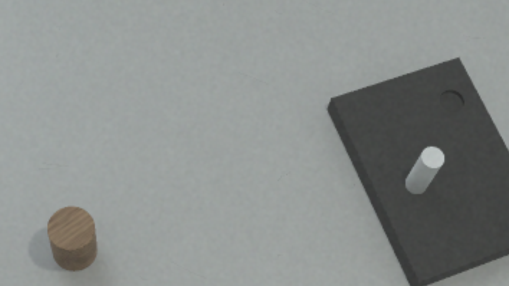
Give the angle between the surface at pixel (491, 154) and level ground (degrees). 0
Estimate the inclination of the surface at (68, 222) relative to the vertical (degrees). 90
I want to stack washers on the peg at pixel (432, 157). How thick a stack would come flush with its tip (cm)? 3.9
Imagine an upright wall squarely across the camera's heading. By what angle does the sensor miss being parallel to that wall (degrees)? 64
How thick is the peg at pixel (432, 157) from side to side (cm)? 1.3
